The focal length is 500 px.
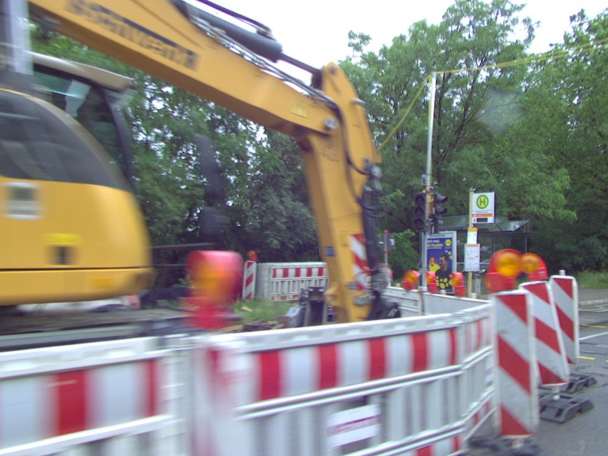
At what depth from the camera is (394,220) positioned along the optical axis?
88.0 feet

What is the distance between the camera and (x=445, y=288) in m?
6.99

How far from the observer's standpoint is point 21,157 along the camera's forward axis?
2789 millimetres

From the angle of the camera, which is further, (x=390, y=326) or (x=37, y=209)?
(x=390, y=326)

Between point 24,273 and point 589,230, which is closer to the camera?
point 24,273

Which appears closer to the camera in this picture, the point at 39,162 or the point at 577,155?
the point at 39,162

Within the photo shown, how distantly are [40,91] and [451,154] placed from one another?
22435 millimetres

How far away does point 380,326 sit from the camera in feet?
29.1

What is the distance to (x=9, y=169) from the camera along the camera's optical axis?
269cm

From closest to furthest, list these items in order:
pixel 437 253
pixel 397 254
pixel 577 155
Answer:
pixel 437 253 → pixel 397 254 → pixel 577 155

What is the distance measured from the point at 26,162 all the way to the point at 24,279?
638 millimetres

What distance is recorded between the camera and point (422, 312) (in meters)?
7.68

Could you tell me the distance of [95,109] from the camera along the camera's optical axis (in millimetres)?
4341

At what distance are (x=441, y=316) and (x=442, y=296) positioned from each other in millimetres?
299

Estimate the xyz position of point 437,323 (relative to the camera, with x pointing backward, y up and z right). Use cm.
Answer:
(-733, -134, 193)

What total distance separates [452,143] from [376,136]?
1903 cm

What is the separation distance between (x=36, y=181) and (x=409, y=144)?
769 inches

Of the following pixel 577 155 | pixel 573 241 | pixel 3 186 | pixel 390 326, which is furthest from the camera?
pixel 577 155

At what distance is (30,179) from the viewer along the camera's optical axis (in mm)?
2889

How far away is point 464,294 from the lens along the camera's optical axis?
18.4 metres

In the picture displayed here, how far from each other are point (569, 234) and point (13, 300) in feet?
108

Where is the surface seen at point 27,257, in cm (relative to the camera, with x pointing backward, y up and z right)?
(-264, -15, -148)

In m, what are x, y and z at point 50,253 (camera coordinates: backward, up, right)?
(-2.71, -0.13, -1.39)
